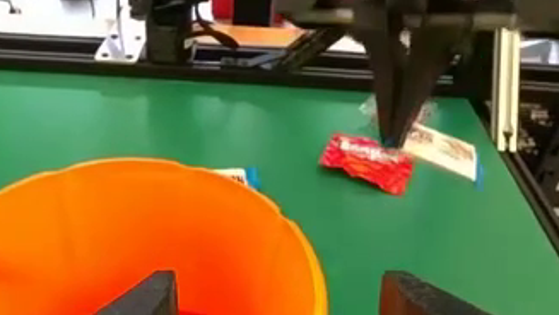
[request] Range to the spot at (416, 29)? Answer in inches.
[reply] 14.3 inches
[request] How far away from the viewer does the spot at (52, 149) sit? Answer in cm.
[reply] 52.0 centimeters
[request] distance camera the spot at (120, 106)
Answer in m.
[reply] 0.594 meters
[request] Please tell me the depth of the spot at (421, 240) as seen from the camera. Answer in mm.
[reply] 474 millimeters
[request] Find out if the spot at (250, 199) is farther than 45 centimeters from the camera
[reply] Nope
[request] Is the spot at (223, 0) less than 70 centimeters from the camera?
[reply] Nope
